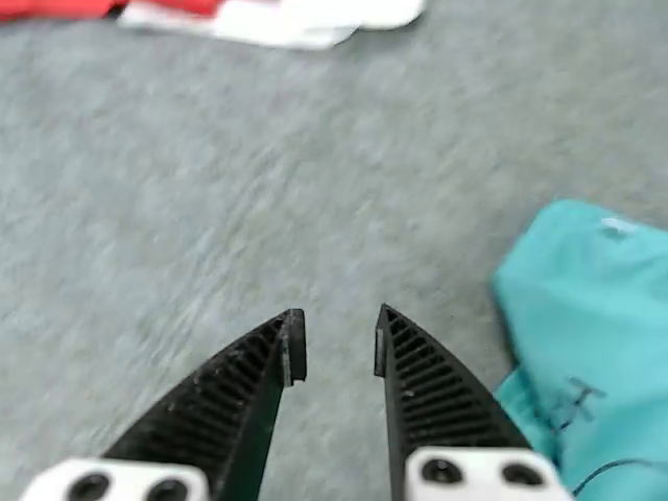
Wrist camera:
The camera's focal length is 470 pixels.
**Depth reading at pixel (32,310)?**
24.6 cm

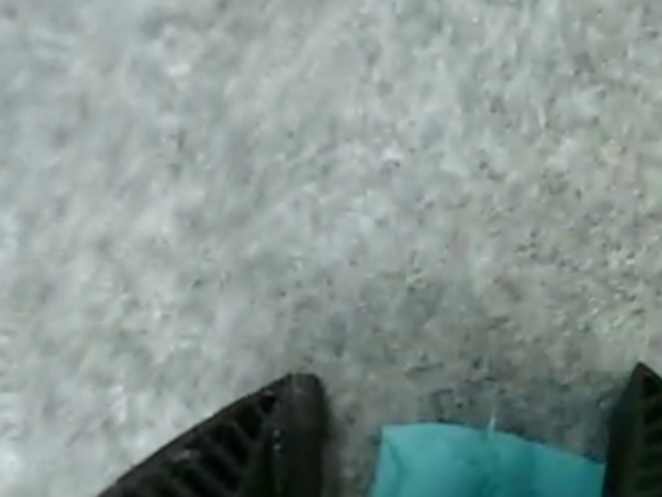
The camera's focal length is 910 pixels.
**Depth reading at pixel (353,304)?**
12.2 cm

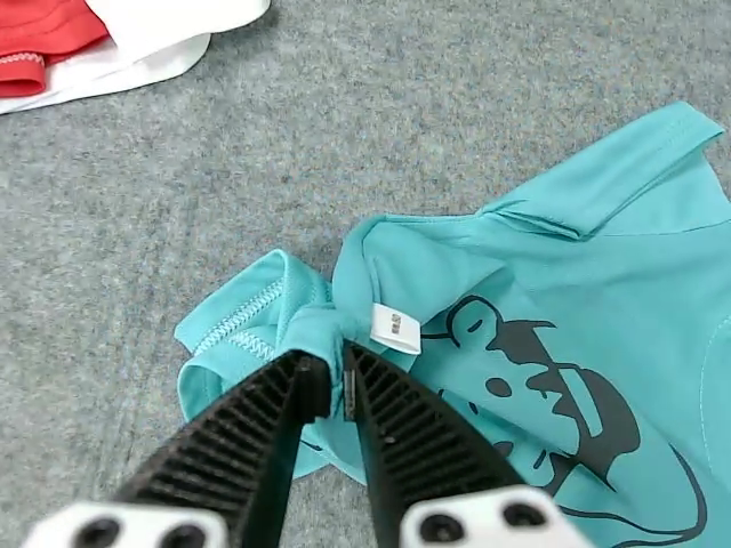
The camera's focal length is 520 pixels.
**Depth reading at pixel (415,417)?**
10.1 cm

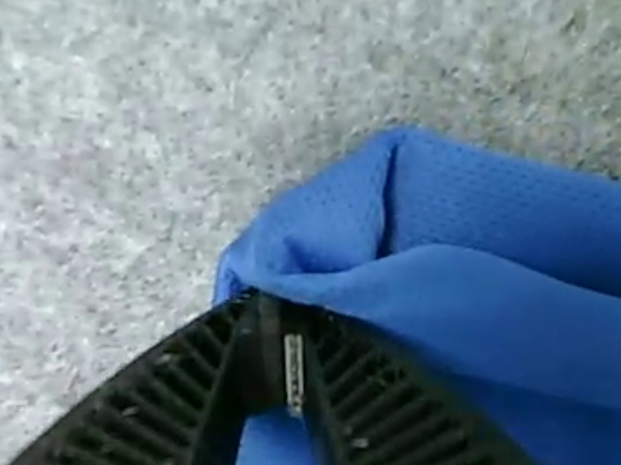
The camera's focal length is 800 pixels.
**Depth reading at pixel (441,229)?**
11.3 cm

